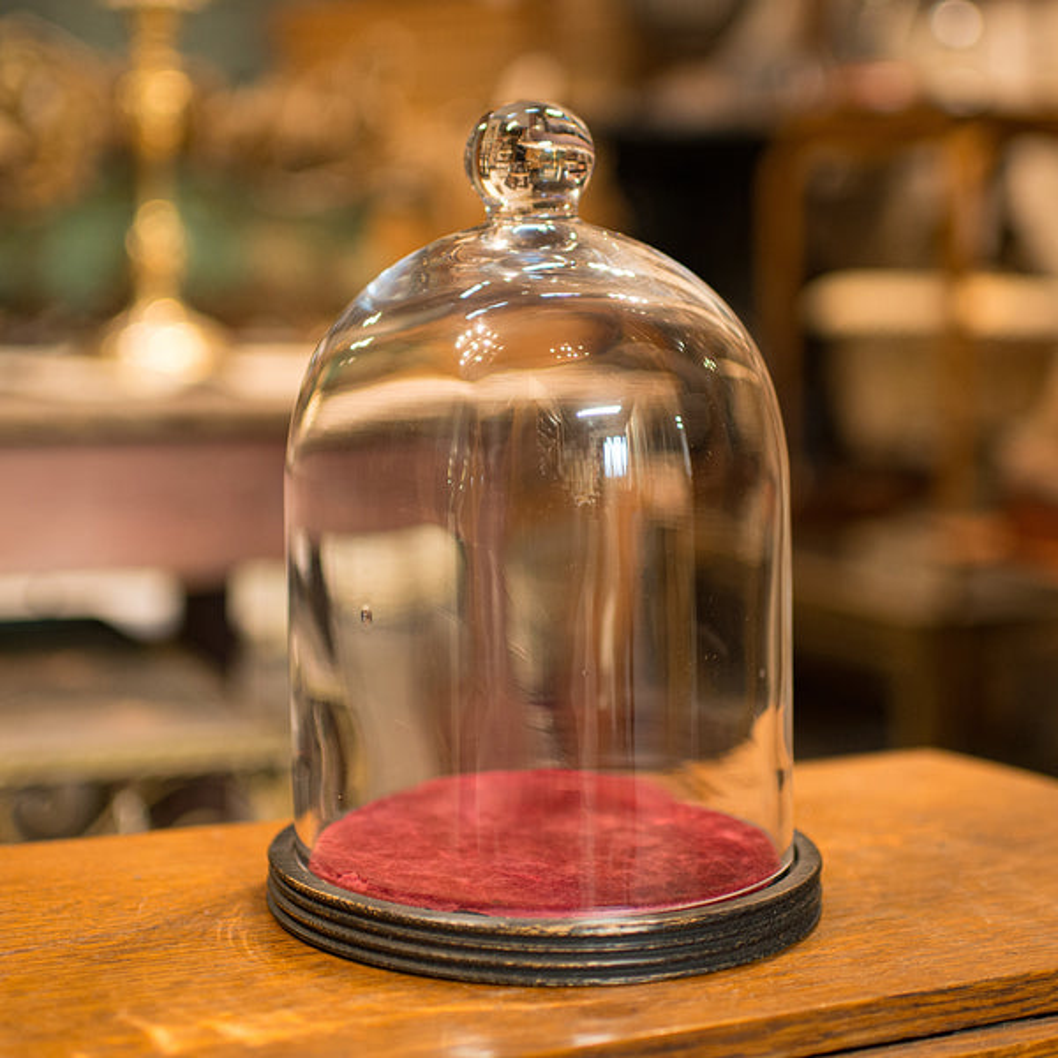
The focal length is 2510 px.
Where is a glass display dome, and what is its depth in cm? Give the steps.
Position in the image: (538, 603)
Edge pixels: (524, 103), (552, 977)
Apparent size = sqrt((552 - 524)**2 + (977 - 103)**2) = 874 px
Physical size ~ 29.7 cm
Distance from the camera = focal length * physical size / apparent size = 2510 * 29.7 / 874 = 85.3 cm
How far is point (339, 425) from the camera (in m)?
0.866
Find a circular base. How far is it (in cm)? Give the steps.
Position in the image: (543, 938)
Edge pixels: (284, 928), (803, 933)
Apparent size = sqrt((803 - 284)**2 + (933 - 928)**2) = 519 px
Physical size ~ 16.0 cm
Distance from the camera = focal length * physical size / apparent size = 2510 * 16.0 / 519 = 77.4 cm
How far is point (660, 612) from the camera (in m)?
0.855
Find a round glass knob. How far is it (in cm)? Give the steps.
Position in the image: (529, 159)
Edge pixels: (466, 161), (593, 157)
Apparent size = sqrt((593 - 466)**2 + (161 - 157)**2) = 127 px
Physical size ~ 4.2 cm
Distance from the camera = focal length * physical size / apparent size = 2510 * 4.2 / 127 = 83.0 cm
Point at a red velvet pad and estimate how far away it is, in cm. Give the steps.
Position in the image: (542, 847)
Edge pixels: (316, 843), (774, 854)
Apparent size = sqrt((774 - 316)**2 + (854 - 843)**2) = 458 px
Physical size ~ 15.2 cm
Distance from the camera = focal length * physical size / apparent size = 2510 * 15.2 / 458 = 83.3 cm
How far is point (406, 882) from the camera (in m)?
0.803
